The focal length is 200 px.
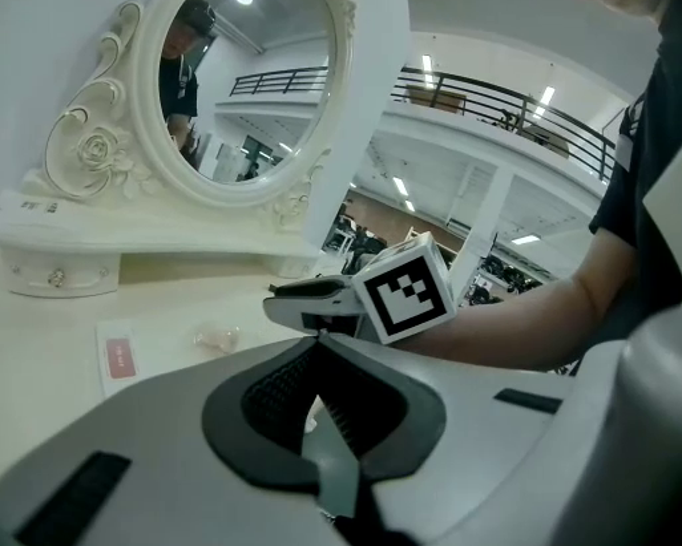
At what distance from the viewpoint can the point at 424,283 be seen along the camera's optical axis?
15.5 cm

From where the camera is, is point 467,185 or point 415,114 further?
point 467,185

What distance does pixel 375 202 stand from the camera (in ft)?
16.050

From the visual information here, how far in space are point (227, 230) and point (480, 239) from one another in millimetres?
2605

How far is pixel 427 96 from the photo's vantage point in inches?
91.20

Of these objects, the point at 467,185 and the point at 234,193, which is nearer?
the point at 234,193

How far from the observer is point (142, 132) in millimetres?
174

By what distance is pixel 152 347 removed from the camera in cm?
18.3

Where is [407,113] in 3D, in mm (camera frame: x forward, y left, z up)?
(2241, -1001, 2144)

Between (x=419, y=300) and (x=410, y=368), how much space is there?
0.282 feet

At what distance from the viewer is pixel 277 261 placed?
1.803 feet

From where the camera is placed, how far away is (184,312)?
26.2 centimetres

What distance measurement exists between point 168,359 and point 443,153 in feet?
11.059

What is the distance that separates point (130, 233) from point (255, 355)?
30.1cm

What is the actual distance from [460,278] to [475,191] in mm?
2086

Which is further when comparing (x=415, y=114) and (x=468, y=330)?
(x=415, y=114)

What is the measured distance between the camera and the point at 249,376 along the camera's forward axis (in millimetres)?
70

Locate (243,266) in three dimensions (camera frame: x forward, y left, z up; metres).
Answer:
(0.503, 0.260, 0.013)

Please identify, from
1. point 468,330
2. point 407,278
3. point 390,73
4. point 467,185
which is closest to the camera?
point 407,278

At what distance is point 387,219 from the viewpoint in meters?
4.941

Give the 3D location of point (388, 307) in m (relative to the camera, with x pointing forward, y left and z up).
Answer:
(0.163, -0.038, -0.028)

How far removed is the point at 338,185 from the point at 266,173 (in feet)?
1.315

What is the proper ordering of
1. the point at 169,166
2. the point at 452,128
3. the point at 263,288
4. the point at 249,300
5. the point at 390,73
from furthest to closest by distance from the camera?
the point at 452,128 → the point at 390,73 → the point at 263,288 → the point at 249,300 → the point at 169,166
